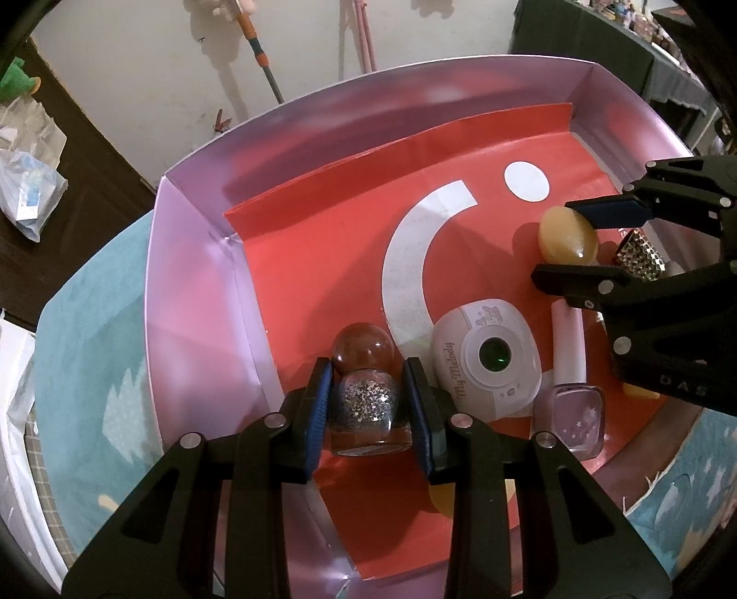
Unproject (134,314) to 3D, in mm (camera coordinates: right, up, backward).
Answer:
(-175, -15, -162)

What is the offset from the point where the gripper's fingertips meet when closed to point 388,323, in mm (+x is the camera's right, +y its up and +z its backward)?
(11, 21, -4)

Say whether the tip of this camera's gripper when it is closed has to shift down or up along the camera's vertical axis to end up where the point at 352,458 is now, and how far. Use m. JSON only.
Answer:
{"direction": "down", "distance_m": 0.039}

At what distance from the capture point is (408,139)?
0.14 meters

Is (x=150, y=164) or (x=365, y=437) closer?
(x=365, y=437)

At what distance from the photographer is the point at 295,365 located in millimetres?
133

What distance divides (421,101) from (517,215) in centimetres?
8.4

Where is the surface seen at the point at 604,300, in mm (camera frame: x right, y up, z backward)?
(91, -2, -80)

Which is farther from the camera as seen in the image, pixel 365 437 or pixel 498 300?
pixel 498 300

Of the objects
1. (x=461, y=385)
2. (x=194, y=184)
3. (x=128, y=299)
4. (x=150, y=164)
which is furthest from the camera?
(x=150, y=164)

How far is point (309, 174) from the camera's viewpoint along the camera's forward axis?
0.14 m

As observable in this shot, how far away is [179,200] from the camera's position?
116 mm

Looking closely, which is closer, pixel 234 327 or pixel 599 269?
pixel 599 269

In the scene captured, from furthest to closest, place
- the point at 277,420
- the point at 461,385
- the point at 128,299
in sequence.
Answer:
1. the point at 128,299
2. the point at 461,385
3. the point at 277,420

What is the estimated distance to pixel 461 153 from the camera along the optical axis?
156 mm

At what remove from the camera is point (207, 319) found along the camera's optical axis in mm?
111

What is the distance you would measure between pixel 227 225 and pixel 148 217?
0.13m

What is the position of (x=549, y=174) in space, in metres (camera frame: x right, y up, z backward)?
(0.121, 0.079, -0.147)

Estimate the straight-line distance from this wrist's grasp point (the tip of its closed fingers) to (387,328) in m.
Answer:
0.02

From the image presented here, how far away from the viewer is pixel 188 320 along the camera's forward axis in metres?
0.10

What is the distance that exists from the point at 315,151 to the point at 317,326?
91 mm

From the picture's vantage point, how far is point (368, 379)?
99 millimetres

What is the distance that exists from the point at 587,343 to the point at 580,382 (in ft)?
0.11

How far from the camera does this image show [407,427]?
0.10 metres

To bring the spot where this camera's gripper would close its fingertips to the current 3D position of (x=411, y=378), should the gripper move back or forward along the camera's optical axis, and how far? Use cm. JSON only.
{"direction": "back", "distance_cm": 3.2}

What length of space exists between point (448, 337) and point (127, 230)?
0.948 ft
